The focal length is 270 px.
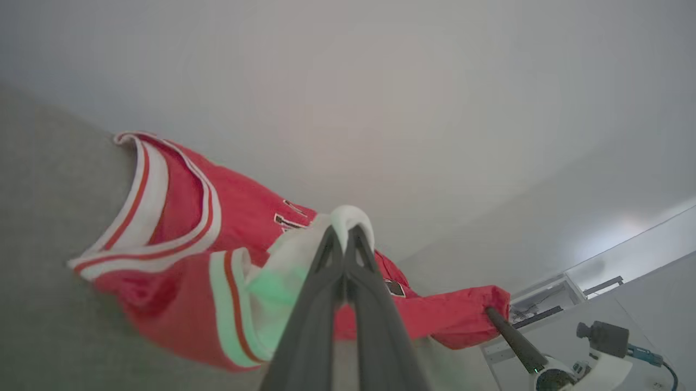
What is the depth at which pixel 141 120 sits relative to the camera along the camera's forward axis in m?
0.333

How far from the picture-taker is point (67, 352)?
120 millimetres

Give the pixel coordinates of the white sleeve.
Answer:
[352, 216]

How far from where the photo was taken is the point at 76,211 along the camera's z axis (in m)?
0.165

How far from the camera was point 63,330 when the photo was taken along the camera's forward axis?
124 millimetres

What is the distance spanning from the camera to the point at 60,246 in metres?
0.147
